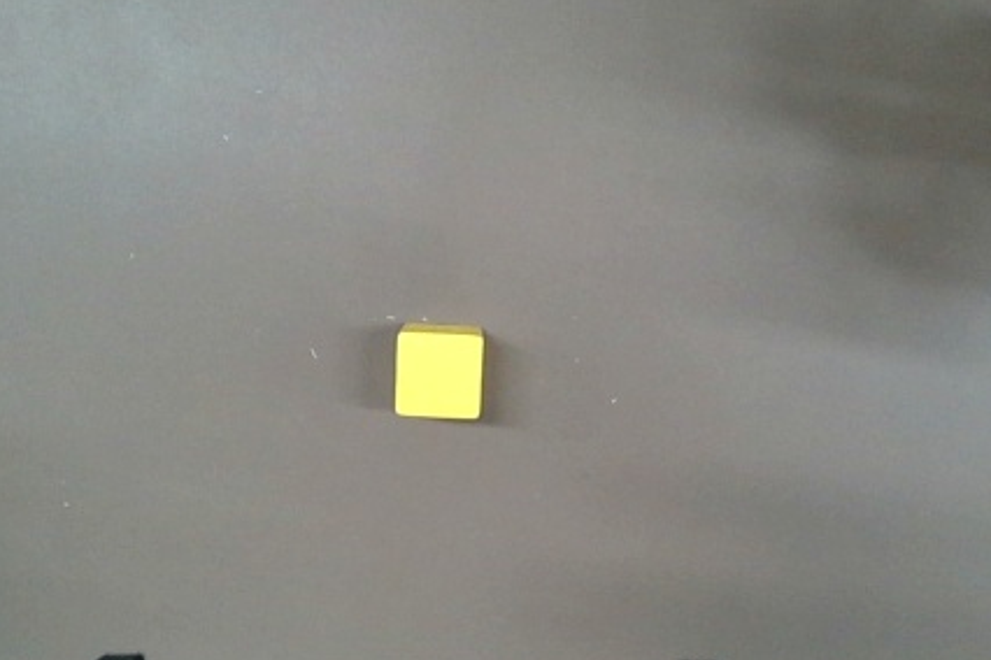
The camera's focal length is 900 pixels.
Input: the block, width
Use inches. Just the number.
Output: 2.0
